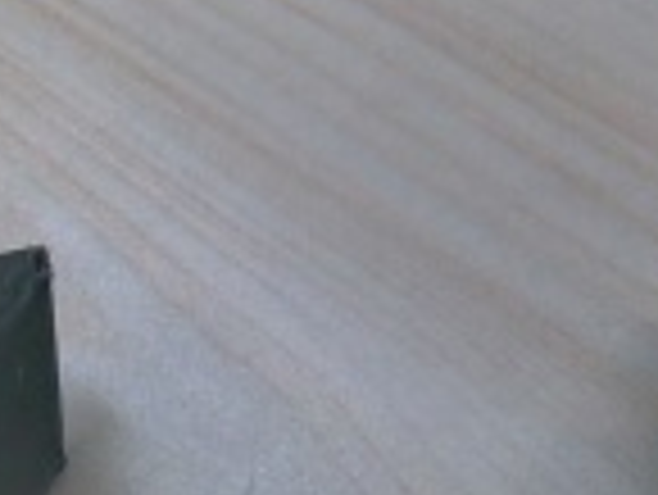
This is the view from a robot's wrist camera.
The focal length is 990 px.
[INFO] pixel (347, 138) camera range (millimeters): 126
[INFO] pixel (174, 252) distance to camera (millimeters): 117
[INFO] pixel (333, 256) range from camera (millimeters): 117
